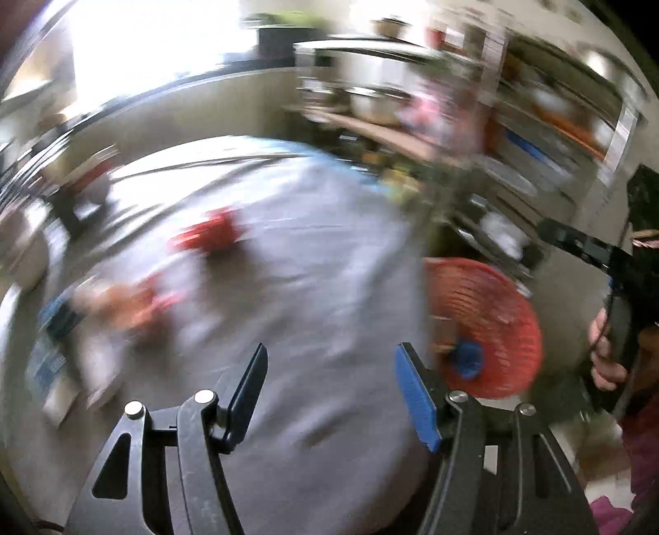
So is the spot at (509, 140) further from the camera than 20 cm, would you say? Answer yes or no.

Yes.

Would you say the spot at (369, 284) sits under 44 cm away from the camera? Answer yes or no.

Yes.

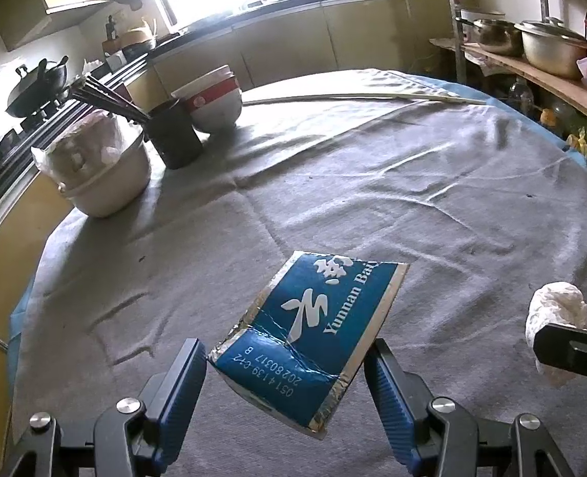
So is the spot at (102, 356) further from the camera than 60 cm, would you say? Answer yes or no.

No.

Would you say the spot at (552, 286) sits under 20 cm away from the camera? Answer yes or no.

Yes.

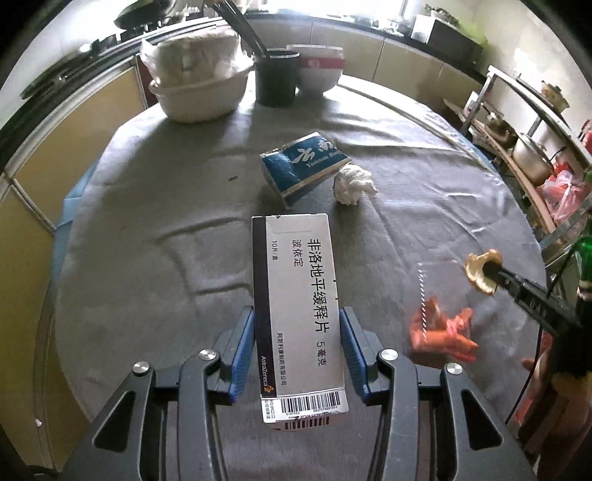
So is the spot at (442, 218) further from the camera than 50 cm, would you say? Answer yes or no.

No.

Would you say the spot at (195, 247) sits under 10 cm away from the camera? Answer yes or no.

No.

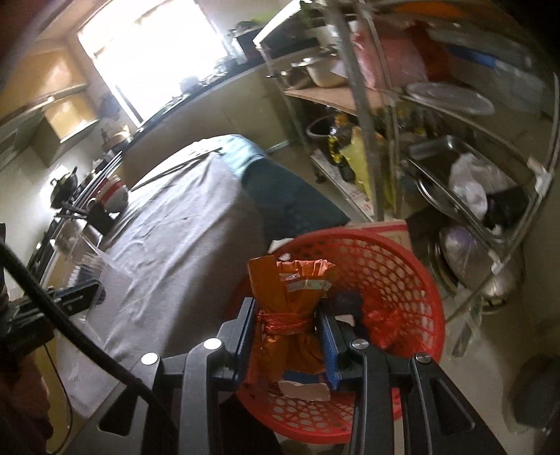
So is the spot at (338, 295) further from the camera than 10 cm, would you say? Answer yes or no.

Yes.

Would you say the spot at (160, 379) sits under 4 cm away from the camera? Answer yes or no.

No.

